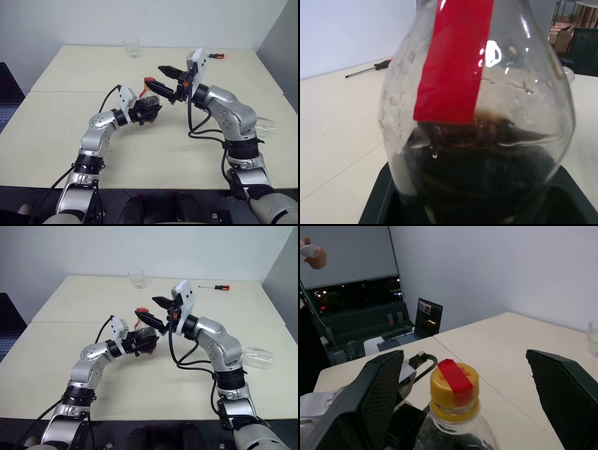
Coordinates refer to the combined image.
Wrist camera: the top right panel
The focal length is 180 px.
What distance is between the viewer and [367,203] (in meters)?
0.07

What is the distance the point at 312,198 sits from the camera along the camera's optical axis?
0.19 metres

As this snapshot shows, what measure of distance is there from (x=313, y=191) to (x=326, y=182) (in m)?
0.01

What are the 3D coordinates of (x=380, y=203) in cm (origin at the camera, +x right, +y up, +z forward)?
(-2.3, -3.0, 6.0)

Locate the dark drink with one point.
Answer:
(477,173)

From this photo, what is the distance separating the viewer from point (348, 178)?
0.710 feet

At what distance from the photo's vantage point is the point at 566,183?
69 millimetres

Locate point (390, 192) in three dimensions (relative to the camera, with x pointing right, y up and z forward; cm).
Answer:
(-2.0, -2.7, 6.1)

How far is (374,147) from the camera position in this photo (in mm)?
265

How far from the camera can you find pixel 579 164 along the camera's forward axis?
0.779ft

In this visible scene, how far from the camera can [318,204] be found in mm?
188

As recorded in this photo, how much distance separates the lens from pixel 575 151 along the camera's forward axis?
0.840ft
